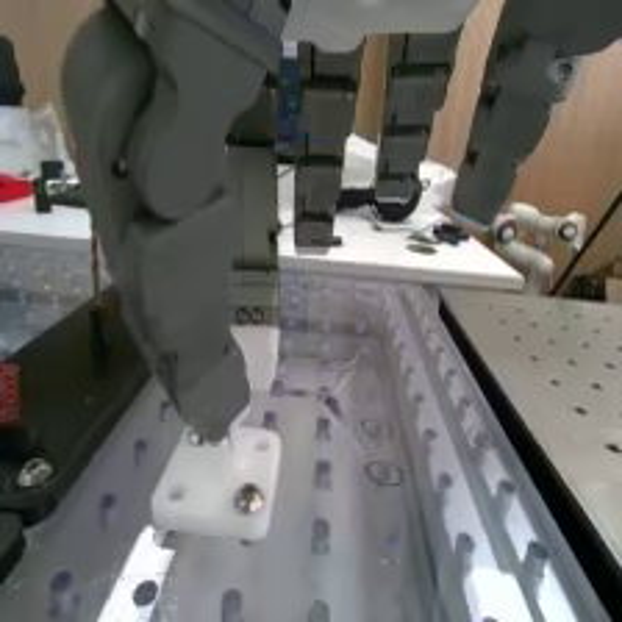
The Euclidean distance from the white bracket at (223,487) to the spot at pixel (312,576) measures 38 millimeters.
The spot at pixel (559,237) has a depth from the camera of 2341 millimeters.
Between the spot at pixel (495,426) and the white bracket at (223,487), the nearer to the camera turns out to be the white bracket at (223,487).
Looking at the spot at pixel (62,534) and the spot at pixel (365,273), what sits nearer the lens is the spot at pixel (62,534).
Measured from the camera, the spot at pixel (73,548) is 117 millimeters away.
In camera coordinates, the spot at pixel (340,320) has a depth of 273 millimeters.
The depth of the spot at pixel (312,576) is 117 millimeters.
